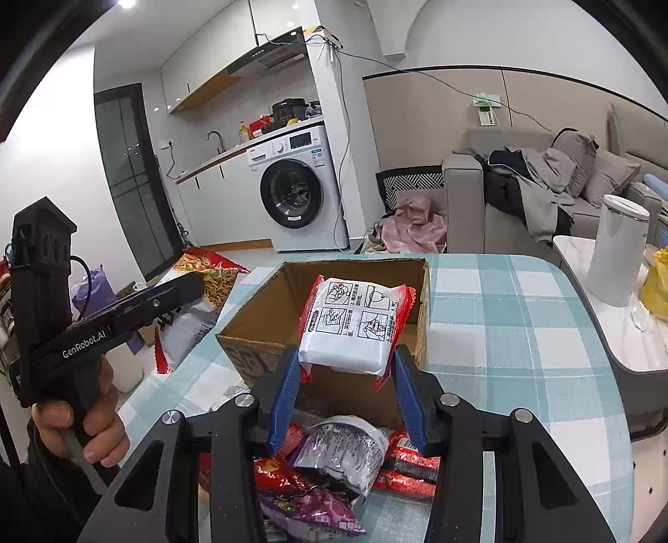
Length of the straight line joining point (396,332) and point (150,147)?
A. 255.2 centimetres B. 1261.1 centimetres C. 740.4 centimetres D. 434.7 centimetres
A. 255.2 centimetres
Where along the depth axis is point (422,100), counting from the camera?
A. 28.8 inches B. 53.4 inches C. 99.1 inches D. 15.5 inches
B. 53.4 inches
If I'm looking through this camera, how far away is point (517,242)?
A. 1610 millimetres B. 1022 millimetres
B. 1022 millimetres
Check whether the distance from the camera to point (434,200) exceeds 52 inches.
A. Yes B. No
A. Yes
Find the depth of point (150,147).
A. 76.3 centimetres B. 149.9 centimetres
B. 149.9 centimetres
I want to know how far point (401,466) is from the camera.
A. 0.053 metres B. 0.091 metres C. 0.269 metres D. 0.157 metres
D. 0.157 metres
